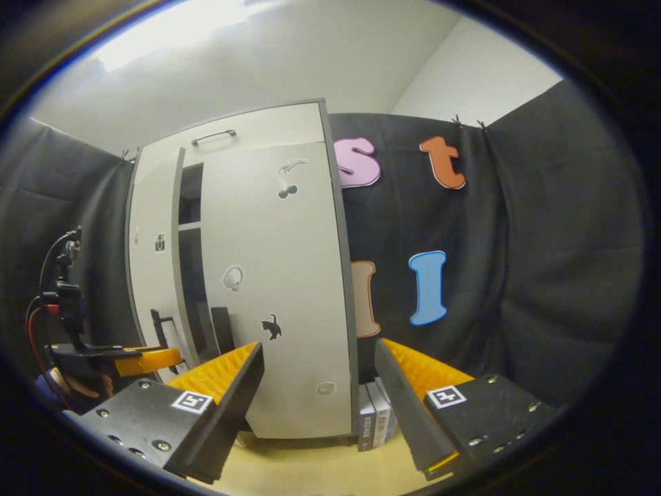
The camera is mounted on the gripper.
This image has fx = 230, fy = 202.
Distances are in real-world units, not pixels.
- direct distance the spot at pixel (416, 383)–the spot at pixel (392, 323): 28.8 inches
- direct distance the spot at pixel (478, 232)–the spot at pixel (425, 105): 61.9 inches
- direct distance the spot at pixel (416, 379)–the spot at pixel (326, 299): 11.5 inches
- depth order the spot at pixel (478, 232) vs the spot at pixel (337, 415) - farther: The spot at pixel (478, 232)
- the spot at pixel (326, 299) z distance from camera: 14.9 inches
